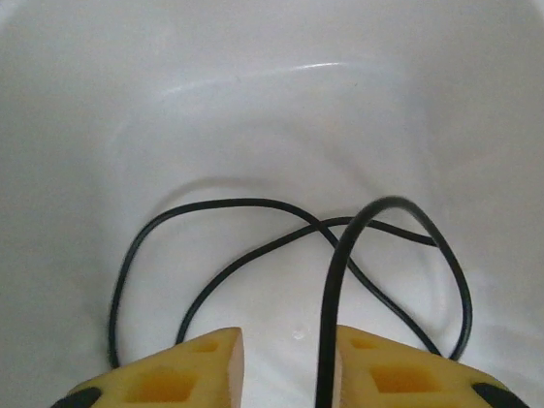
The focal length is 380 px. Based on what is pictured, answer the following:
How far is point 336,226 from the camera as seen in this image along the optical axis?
15.2 centimetres

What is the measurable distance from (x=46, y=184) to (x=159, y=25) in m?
0.064

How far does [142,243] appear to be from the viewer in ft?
0.517

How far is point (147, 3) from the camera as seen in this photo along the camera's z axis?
4.66 inches

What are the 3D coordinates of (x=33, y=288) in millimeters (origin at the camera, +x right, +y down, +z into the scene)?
(-70, 25, 112)

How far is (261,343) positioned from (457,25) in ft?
0.445

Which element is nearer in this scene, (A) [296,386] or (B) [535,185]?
(B) [535,185]

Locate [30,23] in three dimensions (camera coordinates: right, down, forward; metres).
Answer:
(-0.067, -0.050, 0.104)

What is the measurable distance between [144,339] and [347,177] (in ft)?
0.344

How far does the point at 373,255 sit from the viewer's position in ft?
0.496

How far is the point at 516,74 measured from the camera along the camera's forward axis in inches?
4.47

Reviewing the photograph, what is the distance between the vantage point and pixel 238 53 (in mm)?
148

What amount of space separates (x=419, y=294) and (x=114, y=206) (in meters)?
0.129

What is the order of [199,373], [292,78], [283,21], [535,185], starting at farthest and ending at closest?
[292,78] > [283,21] > [535,185] > [199,373]

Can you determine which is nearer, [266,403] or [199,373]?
[199,373]

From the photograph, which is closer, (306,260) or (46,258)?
(46,258)

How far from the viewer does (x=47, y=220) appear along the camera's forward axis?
0.119m

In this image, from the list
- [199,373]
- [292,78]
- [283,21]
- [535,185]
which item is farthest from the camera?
[292,78]

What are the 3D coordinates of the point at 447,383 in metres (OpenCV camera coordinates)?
(0.030, 0.031, 0.064)

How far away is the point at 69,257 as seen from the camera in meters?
0.130

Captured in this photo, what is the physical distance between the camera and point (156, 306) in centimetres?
15.4

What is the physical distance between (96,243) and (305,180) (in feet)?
0.283

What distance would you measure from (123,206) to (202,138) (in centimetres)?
4.4
